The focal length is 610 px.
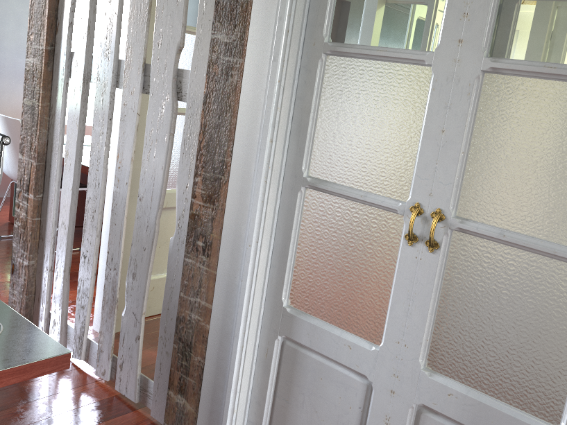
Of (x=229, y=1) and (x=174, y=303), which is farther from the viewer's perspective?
(x=174, y=303)

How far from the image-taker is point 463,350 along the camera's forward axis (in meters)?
1.62

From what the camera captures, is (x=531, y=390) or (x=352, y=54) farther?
(x=352, y=54)

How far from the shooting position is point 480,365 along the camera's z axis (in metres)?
1.59

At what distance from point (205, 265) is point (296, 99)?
2.22 ft

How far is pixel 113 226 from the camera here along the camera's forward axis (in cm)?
260

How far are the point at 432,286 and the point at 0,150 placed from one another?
1.83 meters

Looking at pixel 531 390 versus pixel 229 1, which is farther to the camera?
pixel 229 1

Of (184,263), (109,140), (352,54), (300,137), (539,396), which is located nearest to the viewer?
(539,396)

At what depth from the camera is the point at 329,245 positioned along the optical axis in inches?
74.2

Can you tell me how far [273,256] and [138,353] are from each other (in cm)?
88

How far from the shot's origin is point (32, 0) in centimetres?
285

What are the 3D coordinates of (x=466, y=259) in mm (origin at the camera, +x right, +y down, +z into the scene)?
(475, 123, 1594)

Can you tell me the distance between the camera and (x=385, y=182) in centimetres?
174

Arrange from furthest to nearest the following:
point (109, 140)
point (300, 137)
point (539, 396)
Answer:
point (109, 140) → point (300, 137) → point (539, 396)

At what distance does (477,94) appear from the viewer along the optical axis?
1.54m

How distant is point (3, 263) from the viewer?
4.00m

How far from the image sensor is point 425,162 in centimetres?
164

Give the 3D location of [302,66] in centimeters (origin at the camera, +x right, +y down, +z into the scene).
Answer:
(6, -45, 189)

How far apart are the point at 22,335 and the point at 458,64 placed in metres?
1.26

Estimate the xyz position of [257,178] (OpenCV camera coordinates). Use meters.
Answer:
(-0.08, -0.11, 1.95)

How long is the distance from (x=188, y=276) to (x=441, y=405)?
39.5 inches

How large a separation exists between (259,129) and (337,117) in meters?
0.27
